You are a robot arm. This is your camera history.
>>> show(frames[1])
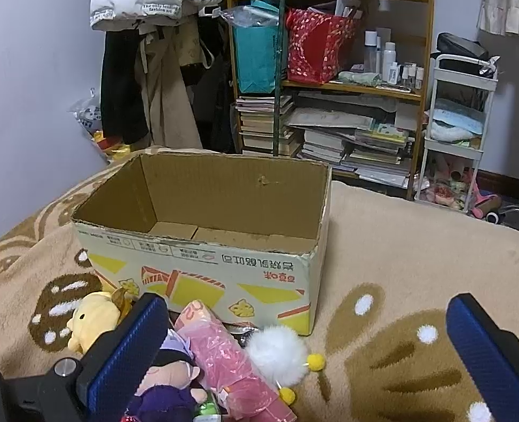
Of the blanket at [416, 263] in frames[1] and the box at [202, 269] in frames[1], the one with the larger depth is the blanket.
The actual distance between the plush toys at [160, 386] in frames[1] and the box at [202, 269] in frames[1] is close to 0.106 meters.
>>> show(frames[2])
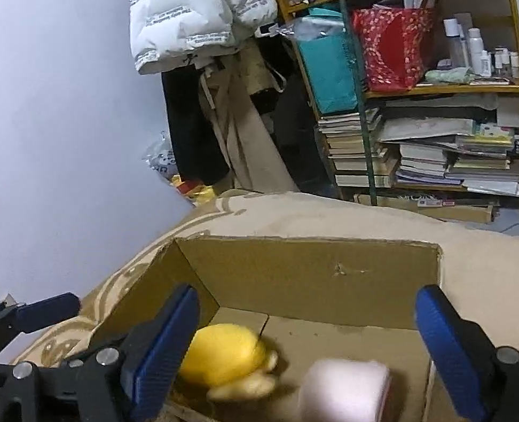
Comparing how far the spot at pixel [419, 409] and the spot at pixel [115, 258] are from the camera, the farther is the spot at pixel [115, 258].
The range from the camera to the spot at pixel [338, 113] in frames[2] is 1.001 meters.
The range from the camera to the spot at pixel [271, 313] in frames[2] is 0.334 meters.
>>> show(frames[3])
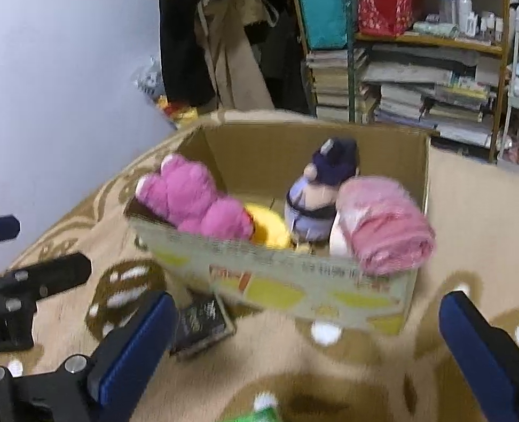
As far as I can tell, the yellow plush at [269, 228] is 0.315 meters from the camera.
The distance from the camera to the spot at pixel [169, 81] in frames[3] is 1.145 meters.
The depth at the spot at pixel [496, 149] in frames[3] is 0.854 meters.
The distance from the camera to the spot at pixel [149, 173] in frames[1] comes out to 0.415 meters.
